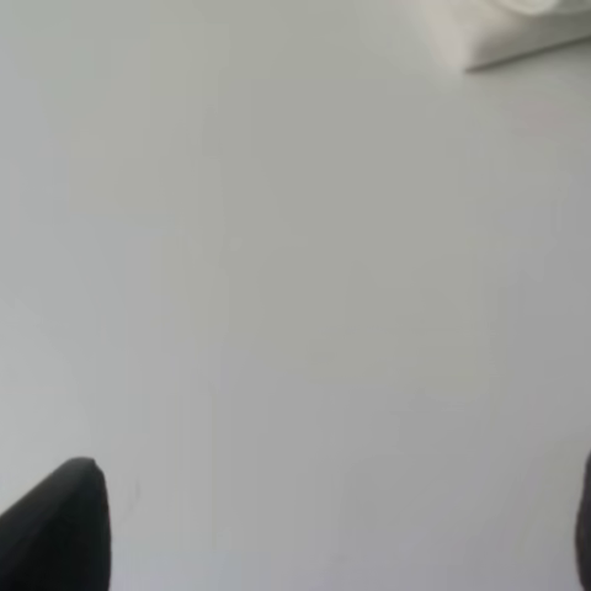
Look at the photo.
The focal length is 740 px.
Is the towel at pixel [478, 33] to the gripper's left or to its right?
Right.
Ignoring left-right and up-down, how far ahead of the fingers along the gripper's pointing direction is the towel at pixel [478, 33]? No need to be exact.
Roughly 33 centimeters.
